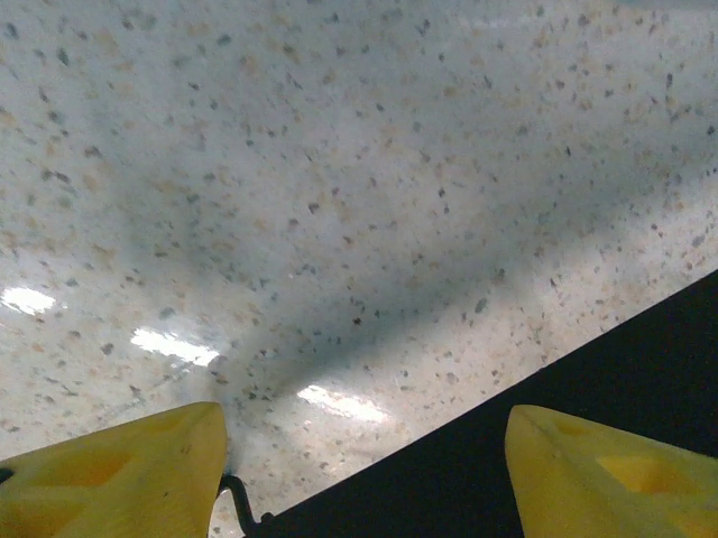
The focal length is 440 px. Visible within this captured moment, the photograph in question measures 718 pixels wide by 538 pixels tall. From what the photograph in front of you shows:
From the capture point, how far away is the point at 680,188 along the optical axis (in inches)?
5.65

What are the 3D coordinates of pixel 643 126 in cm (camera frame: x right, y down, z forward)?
(8.6, -4.3, 13.1)

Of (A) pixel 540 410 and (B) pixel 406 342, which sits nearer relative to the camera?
(A) pixel 540 410

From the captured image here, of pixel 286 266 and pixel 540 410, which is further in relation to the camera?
pixel 286 266

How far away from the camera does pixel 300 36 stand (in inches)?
3.95

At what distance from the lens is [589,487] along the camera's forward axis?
0.201 feet

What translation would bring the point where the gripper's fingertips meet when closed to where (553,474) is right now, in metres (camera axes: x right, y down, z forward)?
(0.031, 0.000, -0.021)

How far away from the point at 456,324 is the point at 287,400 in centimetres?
5.9

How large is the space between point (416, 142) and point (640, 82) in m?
0.070

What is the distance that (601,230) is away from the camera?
0.467 ft

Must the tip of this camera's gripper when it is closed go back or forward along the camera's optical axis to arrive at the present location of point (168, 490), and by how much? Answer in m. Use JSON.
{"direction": "back", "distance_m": 0.024}

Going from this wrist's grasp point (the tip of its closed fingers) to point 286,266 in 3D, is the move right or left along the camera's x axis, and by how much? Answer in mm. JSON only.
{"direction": "left", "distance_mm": 21}

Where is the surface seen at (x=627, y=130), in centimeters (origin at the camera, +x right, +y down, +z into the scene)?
(8.1, -4.2, 13.0)

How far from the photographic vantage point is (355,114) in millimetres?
110

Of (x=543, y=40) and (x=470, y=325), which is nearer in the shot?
(x=543, y=40)

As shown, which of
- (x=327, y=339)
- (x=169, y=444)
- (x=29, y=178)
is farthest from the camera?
(x=327, y=339)

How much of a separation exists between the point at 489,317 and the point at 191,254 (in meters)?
0.095

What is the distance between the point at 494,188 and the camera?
0.418 ft

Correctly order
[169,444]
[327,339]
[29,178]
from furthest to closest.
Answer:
[327,339], [29,178], [169,444]

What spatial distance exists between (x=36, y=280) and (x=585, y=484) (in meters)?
0.124

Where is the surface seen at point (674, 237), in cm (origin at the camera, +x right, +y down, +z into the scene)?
(11.0, -1.1, 15.1)

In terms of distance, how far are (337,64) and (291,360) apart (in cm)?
8.4

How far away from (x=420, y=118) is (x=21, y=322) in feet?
0.377

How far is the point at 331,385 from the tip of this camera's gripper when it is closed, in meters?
0.049

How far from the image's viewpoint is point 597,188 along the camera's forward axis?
136 mm

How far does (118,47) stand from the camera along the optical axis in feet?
0.305

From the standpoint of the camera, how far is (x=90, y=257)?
108 mm
